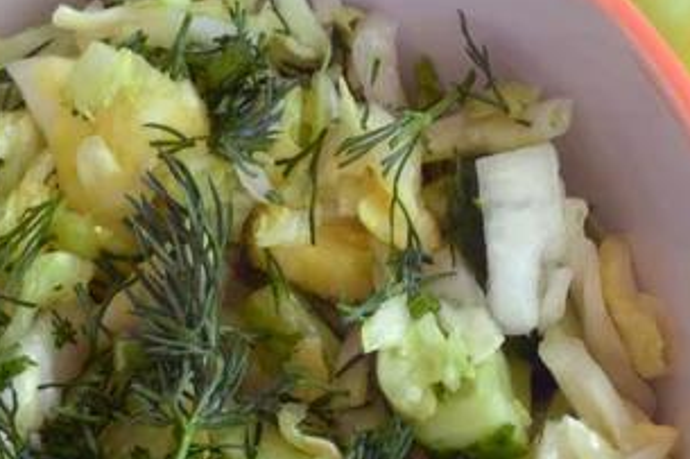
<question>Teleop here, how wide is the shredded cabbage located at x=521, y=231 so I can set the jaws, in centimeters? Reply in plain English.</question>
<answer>The span of the shredded cabbage located at x=521, y=231 from edge to edge is 1.2 cm.</answer>
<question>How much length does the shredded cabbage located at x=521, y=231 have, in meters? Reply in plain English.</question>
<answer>The longest side of the shredded cabbage located at x=521, y=231 is approximately 0.028 m.</answer>
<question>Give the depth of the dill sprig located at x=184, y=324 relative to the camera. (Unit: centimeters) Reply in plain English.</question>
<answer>Relative to the camera, the dill sprig located at x=184, y=324 sits at a depth of 29.5 cm.</answer>
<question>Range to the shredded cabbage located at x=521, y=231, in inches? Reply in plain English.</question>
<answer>Along the camera's viewing axis, the shredded cabbage located at x=521, y=231 is 12.4 in out.</answer>
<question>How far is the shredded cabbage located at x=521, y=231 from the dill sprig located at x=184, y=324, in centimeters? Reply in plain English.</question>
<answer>The estimated distance from the dill sprig located at x=184, y=324 to the shredded cabbage located at x=521, y=231 is 5.3 cm.</answer>
